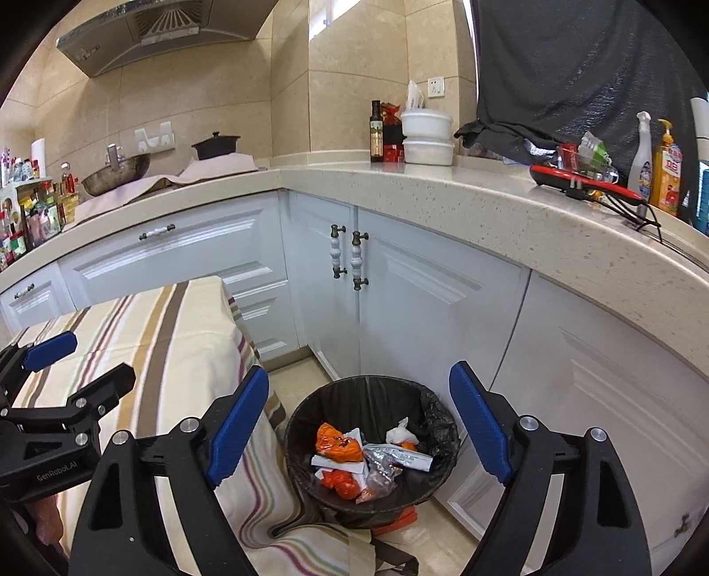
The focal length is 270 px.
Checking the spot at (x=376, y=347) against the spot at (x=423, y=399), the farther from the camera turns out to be the spot at (x=376, y=347).
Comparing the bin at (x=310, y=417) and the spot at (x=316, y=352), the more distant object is the spot at (x=316, y=352).
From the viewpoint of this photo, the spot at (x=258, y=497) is 8.3 inches away.
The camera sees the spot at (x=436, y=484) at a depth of 11.8 inches.
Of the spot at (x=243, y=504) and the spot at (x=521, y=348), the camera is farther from the spot at (x=521, y=348).
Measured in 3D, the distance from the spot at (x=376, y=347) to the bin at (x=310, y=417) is 8.3 inches.
